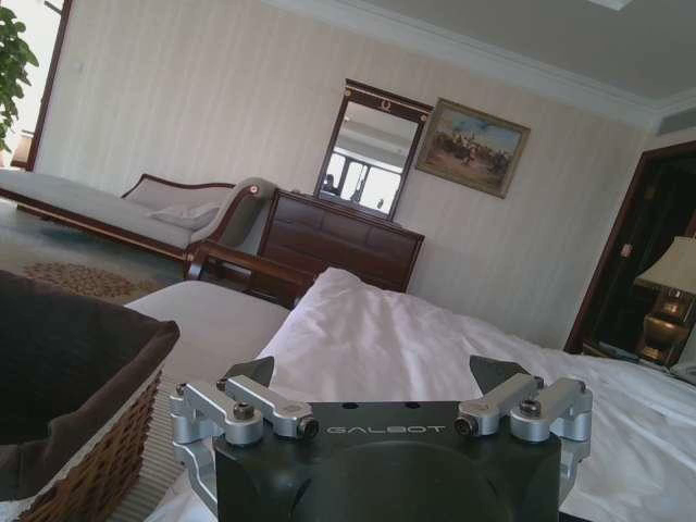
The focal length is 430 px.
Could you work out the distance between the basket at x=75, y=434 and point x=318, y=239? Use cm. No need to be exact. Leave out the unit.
283
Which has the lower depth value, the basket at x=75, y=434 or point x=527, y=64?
basket at x=75, y=434
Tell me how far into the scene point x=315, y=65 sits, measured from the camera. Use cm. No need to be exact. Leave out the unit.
345
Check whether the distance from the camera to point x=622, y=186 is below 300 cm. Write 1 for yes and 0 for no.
0
